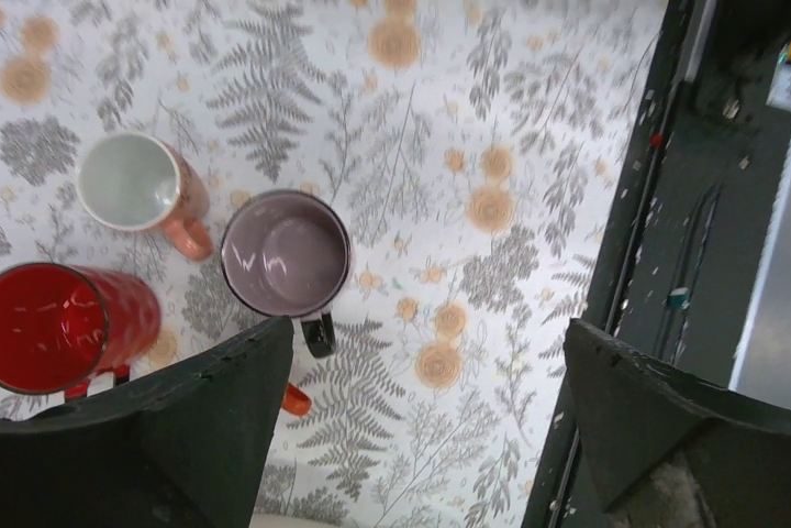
Prompt: Gust hitting the red mug at pixel (x=62, y=319) on its centre-facing side: would it move left or right in the photo?
Response: left

Prompt: Seen from the camera, would moving rightward make the gripper's sideways miss of the salmon mug at pixel (x=143, y=195) worse?
Response: yes

